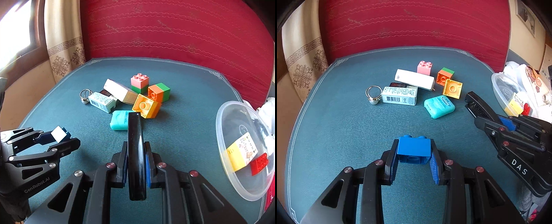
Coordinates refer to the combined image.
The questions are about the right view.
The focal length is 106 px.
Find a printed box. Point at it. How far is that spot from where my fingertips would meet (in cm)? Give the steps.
Where the fingertips would meet: at (412, 142), depth ≈ 13.1 cm
Printed box: at (399, 95), depth ≈ 18.6 cm
Forward = object depth - fingertip depth = 18.6 - 13.1 = 5.5 cm
Right of the fingertips ≈ -2.3 cm
Down from the fingertips ≈ -6.9 cm
Straight-line distance = √(forward² + right² + down²) = √(5.5² + (-2.3)² + (-6.9)²) = 9.1 cm
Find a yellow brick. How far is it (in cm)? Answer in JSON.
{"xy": [452, 88], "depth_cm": 18.7}
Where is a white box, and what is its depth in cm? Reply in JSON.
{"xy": [414, 81], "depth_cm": 19.6}
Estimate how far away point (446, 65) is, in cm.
33.0
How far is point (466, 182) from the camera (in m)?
0.062
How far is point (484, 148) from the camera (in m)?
0.148
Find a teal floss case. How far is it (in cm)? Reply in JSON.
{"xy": [439, 107], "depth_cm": 18.1}
